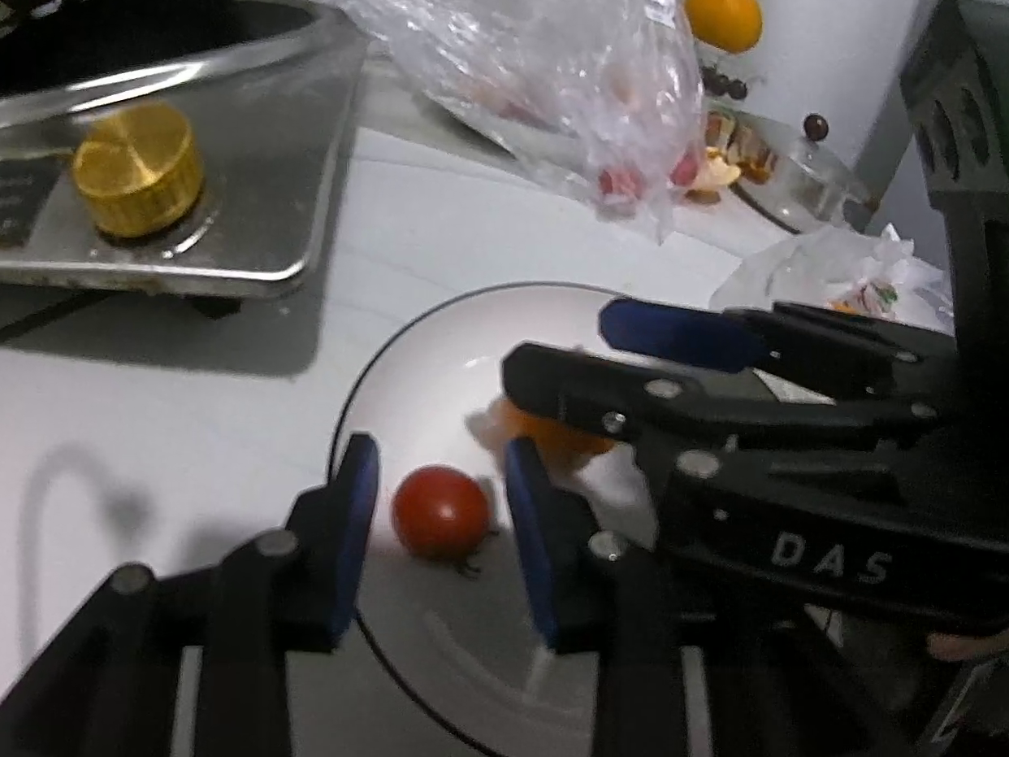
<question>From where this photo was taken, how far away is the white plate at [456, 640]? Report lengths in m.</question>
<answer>Somewhere near 0.116 m.</answer>
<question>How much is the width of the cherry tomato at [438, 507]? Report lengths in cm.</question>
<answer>It measures about 2.6 cm.</answer>
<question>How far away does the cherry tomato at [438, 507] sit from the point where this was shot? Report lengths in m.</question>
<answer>It's 0.122 m away.</answer>
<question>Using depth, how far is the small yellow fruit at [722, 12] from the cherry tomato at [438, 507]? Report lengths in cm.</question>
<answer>Straight line: 57.0 cm.</answer>
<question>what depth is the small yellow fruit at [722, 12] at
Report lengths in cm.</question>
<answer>It's roughly 39.6 cm from the lens.</answer>
